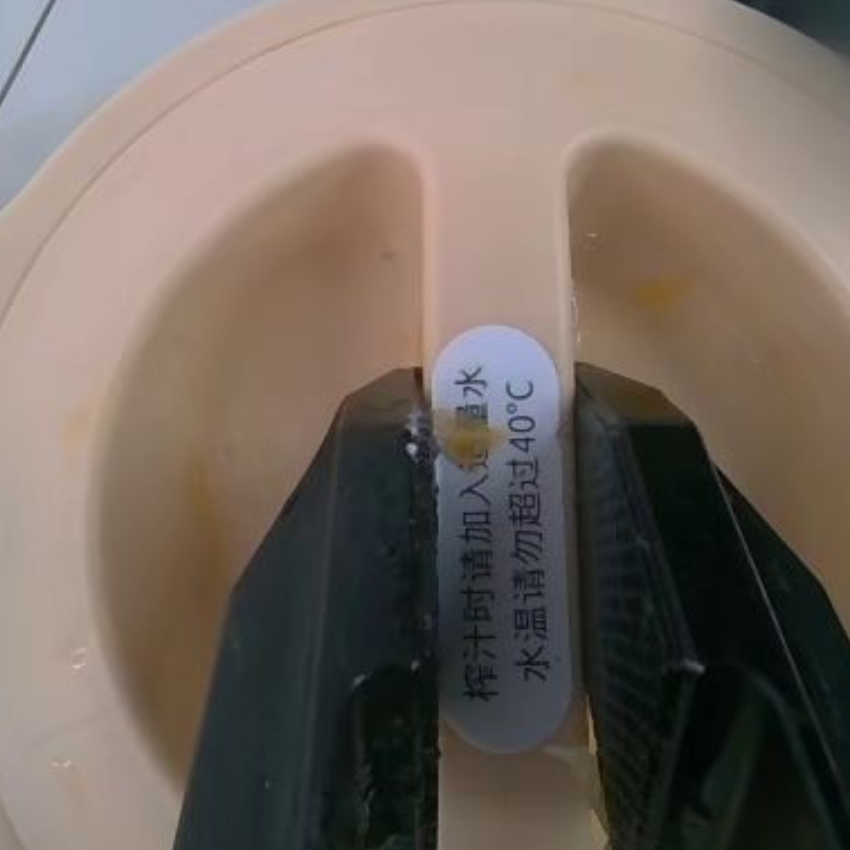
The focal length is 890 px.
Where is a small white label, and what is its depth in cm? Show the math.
Pixel: (507, 682)
Opposite edges: (496, 326), (509, 751)
Size in the image = √((509 − 496)² + (751 − 326)²) = 425 px
Actual size ≈ 4.1 cm
Depth = focal length × actual size ÷ size in the image = 890 × 4.1 ÷ 425 = 8.6 cm
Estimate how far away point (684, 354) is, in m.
0.122
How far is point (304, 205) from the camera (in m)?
0.109
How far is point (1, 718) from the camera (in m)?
0.087
